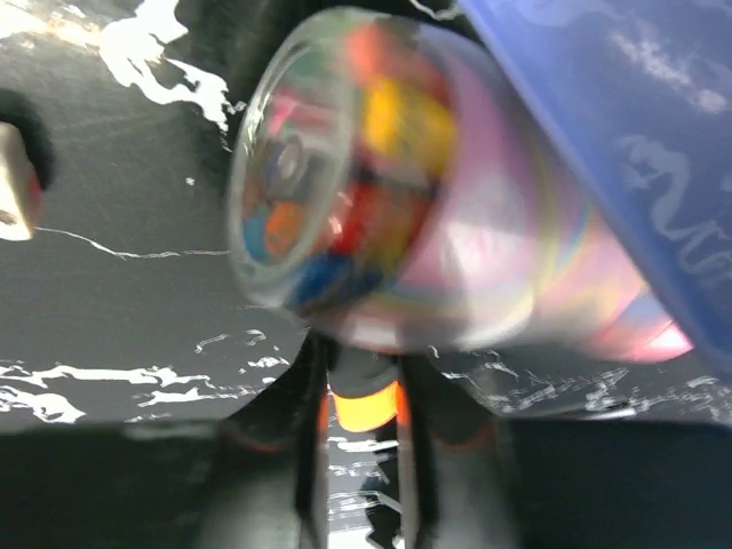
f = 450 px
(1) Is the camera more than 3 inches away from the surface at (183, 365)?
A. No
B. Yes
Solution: B
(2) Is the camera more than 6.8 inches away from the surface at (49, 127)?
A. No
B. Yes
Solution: A
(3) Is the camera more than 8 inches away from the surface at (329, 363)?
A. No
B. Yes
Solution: A
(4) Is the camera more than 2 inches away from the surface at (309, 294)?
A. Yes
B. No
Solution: A
